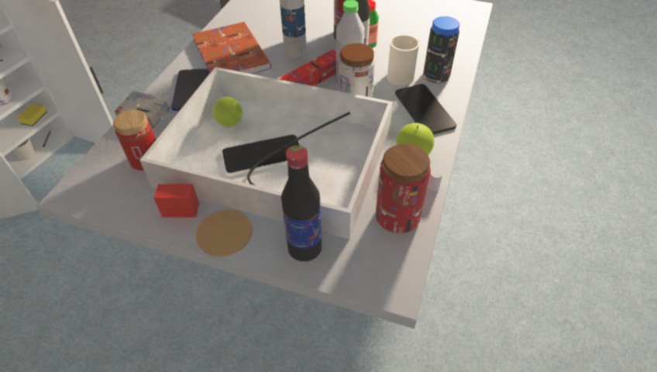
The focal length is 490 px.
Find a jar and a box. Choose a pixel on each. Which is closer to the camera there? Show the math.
Jar: at (402, 187), depth ≈ 76.7 cm
Box: at (177, 200), depth ≈ 85.5 cm
Compare the depths: 76.7 < 85.5
Answer: jar
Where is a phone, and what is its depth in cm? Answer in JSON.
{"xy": [425, 108], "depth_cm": 107.4}
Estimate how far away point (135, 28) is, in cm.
292.7
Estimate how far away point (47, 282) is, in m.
1.785
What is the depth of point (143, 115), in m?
0.913
